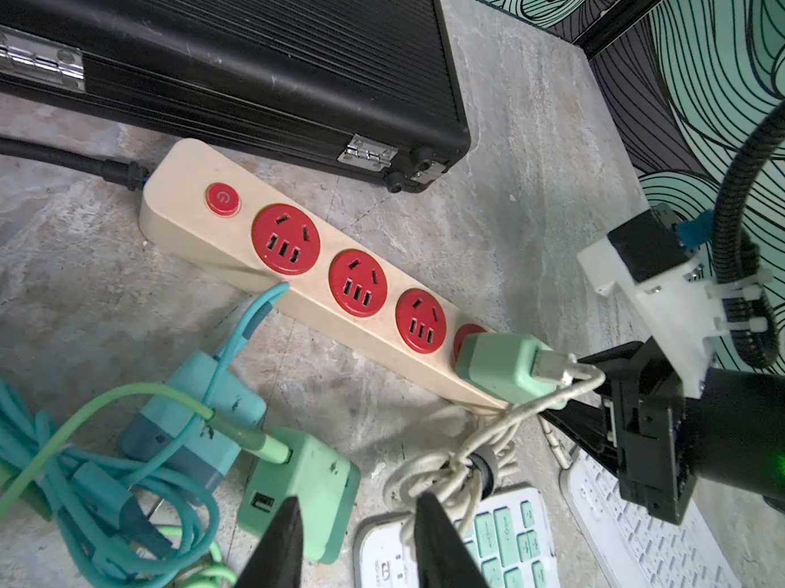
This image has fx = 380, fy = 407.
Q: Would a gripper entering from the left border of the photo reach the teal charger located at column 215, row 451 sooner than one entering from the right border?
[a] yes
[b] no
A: [a] yes
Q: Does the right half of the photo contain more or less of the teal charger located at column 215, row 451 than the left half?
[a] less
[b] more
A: [a] less
